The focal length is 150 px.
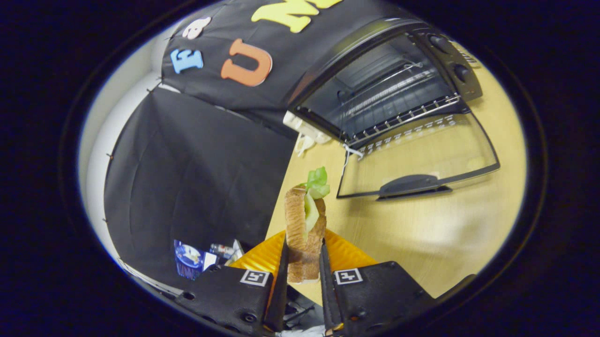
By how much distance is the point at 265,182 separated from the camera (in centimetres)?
97.8

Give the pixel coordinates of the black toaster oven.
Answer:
[375,89]

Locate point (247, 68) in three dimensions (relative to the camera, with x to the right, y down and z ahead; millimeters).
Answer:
(-288, -626, 556)

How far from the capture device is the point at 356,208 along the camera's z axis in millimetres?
292

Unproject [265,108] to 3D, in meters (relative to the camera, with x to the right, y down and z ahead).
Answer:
(-0.236, -0.467, 0.839)

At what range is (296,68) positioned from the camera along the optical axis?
1.744ft

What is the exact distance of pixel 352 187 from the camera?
0.327 m

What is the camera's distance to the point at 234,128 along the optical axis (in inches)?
35.26

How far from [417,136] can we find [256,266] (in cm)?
31.6

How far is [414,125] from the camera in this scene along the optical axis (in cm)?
22.4

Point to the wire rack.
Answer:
(403, 114)

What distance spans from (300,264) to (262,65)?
32.96 inches

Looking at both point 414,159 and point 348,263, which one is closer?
point 348,263

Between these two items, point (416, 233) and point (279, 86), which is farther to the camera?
point (279, 86)

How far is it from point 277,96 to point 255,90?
13.9 cm

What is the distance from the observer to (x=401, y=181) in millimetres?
213

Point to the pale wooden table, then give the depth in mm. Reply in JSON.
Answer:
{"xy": [422, 234], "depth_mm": 150}

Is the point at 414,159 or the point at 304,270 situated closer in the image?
the point at 304,270

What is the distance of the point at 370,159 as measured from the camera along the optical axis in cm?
31.4

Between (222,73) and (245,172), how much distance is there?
0.738 metres
